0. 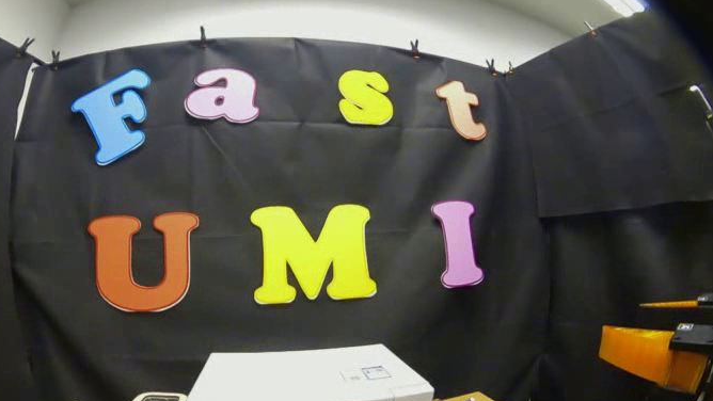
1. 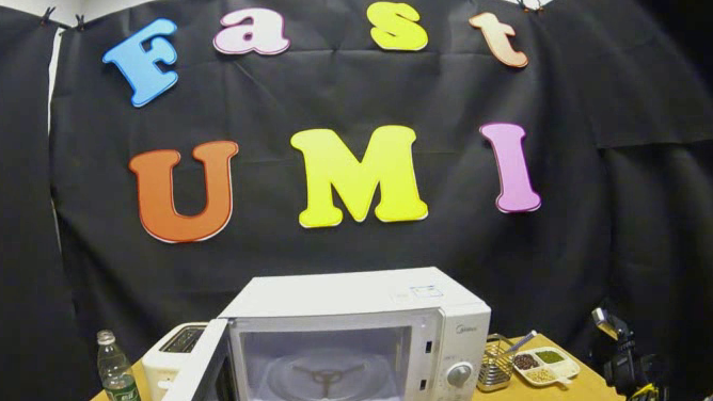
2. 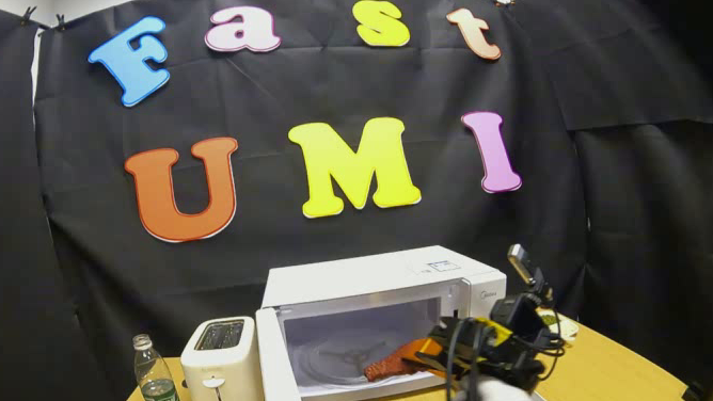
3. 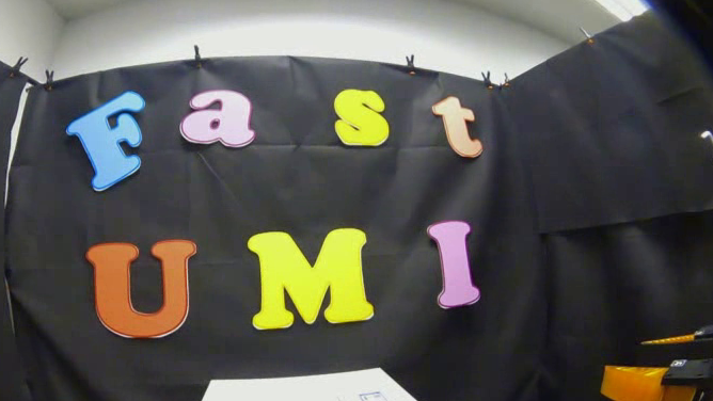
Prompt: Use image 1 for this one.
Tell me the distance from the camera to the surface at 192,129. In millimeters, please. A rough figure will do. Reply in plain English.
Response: Roughly 823mm from the viewpoint.

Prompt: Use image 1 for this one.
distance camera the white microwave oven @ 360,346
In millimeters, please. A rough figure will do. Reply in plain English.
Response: Roughly 583mm from the viewpoint.

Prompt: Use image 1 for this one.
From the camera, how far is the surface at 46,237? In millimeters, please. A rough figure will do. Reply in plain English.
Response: Its depth is about 608mm.

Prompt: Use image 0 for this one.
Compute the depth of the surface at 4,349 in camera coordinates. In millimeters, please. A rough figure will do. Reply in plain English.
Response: About 409mm from the camera.

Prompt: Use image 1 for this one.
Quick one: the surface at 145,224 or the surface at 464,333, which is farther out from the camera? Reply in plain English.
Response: The surface at 145,224 is more distant.

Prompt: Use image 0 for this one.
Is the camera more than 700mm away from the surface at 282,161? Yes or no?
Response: Yes.

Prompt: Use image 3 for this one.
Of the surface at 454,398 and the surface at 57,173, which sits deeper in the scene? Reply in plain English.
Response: The surface at 454,398, I'd say.

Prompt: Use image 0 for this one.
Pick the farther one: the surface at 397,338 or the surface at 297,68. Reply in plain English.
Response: The surface at 297,68.

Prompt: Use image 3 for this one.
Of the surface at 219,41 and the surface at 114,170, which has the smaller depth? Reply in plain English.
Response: It looks like the surface at 114,170 is nearer.

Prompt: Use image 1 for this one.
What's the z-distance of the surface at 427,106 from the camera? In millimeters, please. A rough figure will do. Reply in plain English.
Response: 947mm or so.

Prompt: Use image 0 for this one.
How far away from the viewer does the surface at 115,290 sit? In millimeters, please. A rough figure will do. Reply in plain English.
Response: Depth: 660mm.

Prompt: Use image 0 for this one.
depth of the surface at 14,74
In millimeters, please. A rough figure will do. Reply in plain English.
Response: Close to 574mm.

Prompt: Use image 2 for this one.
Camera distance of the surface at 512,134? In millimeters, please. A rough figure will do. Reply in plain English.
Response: Somewhere near 1050mm.

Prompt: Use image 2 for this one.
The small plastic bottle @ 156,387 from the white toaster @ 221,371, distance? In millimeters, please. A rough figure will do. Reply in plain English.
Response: Somewhere around 109mm.

